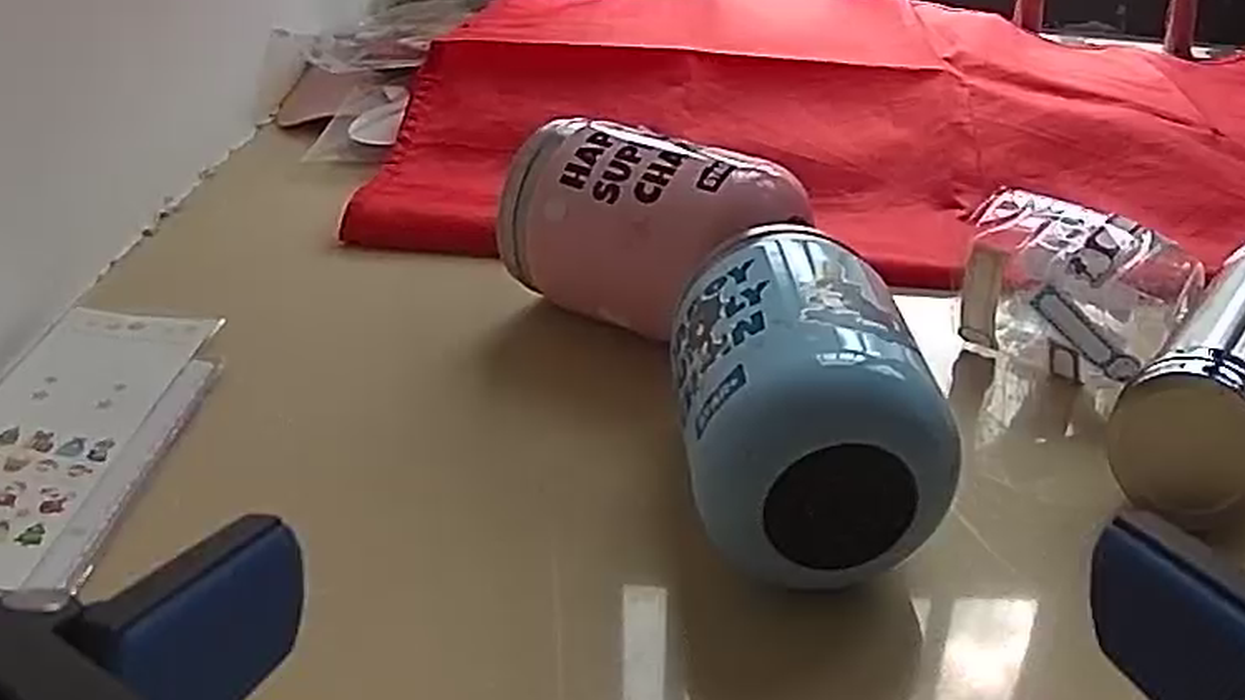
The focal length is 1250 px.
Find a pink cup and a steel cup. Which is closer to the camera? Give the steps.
Pink cup: pixel (634, 218), depth ≈ 47.0 cm
Steel cup: pixel (1227, 395), depth ≈ 37.4 cm
Compare the depths: 37.4 < 47.0
Answer: steel cup
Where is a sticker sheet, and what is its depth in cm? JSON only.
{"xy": [45, 458], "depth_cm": 39.7}
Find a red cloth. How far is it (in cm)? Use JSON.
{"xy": [875, 126], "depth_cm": 67.7}
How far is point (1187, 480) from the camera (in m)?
0.39
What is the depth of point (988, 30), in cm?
83.8
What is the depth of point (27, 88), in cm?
46.5
